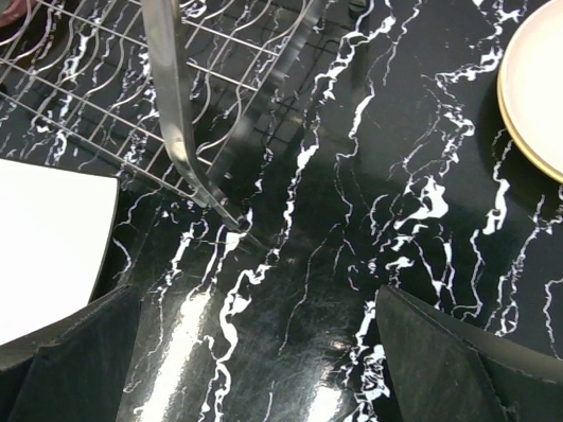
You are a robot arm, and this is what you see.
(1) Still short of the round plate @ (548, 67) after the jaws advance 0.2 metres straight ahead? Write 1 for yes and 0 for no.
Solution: 1
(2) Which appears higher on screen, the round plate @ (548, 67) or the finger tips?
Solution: the round plate @ (548, 67)
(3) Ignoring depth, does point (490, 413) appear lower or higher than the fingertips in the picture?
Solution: lower
